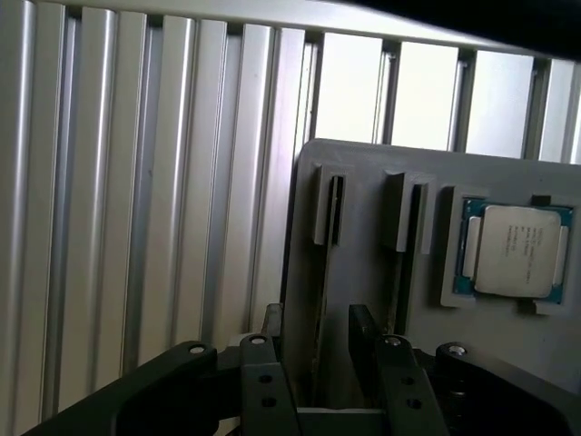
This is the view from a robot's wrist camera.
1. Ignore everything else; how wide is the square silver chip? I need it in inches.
Around 1.5 inches, I'd say.
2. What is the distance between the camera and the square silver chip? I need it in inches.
About 6.5 inches.
